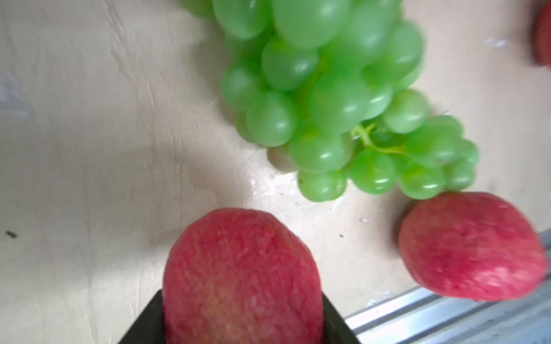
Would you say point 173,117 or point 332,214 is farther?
point 332,214

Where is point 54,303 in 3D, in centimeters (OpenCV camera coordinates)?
(-11.2, 6.3, 11.4)

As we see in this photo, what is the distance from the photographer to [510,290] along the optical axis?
0.431 ft

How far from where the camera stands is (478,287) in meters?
0.13

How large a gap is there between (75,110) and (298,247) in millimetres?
108

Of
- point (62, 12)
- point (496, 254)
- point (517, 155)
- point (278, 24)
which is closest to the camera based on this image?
point (278, 24)

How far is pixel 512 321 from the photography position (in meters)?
0.24

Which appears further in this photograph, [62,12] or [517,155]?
[517,155]

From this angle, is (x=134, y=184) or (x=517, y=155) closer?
(x=134, y=184)

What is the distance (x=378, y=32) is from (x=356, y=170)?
0.203 feet

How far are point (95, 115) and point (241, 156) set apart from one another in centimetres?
7.0

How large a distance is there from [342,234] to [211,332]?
110 millimetres

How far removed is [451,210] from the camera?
0.14m

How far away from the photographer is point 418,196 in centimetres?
13.0

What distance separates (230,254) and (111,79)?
0.290 ft

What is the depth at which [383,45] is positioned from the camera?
0.07 metres

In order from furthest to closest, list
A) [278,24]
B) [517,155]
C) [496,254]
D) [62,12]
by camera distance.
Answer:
[517,155], [496,254], [62,12], [278,24]

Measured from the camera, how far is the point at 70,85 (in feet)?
0.31

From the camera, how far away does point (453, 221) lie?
0.14 m

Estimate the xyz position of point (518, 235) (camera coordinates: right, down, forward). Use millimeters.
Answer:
(108, 27, 131)

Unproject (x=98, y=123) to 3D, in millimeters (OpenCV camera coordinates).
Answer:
(-80, -20, 102)

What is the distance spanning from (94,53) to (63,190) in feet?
0.20

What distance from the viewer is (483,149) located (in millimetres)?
183
